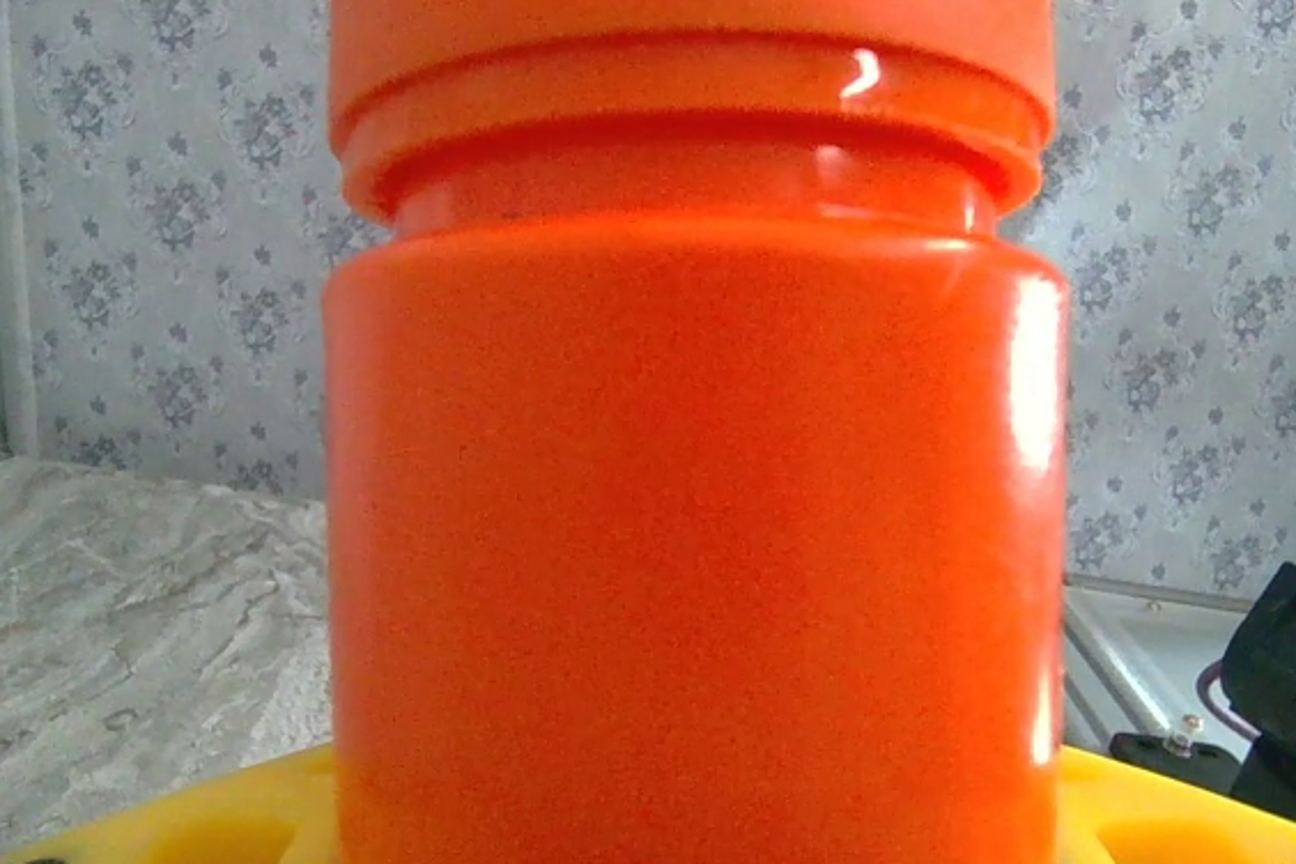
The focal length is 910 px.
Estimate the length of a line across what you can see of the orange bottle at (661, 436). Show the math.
Physical size ~ 4.7 cm
Edge pixels: (329, 436), (1060, 436)
Size in pixels = 1060 - 329 = 731 px
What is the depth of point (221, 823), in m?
0.07
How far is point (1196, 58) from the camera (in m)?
0.59
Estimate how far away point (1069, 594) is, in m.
0.67
